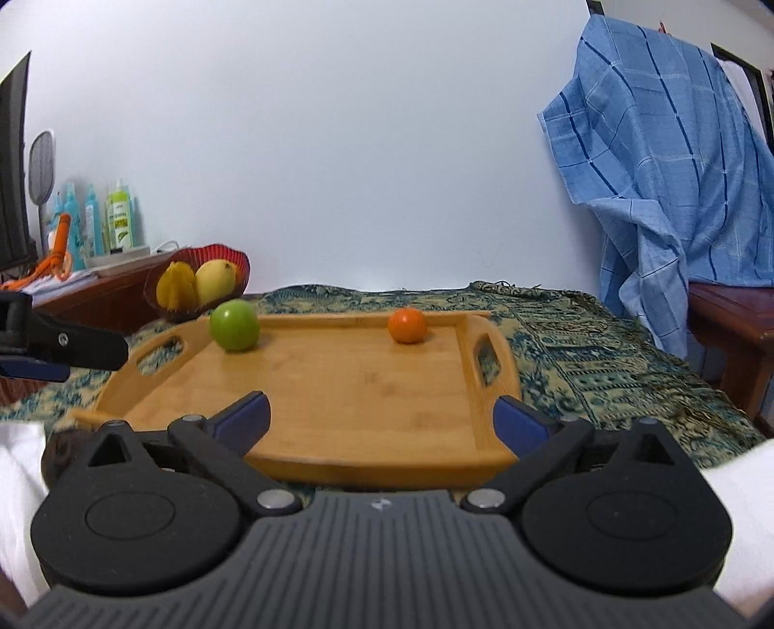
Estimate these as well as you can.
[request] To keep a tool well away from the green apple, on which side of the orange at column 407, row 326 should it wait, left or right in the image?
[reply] right
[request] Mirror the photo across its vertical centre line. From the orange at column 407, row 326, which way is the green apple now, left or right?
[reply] right
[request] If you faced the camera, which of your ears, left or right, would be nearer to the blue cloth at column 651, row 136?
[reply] left
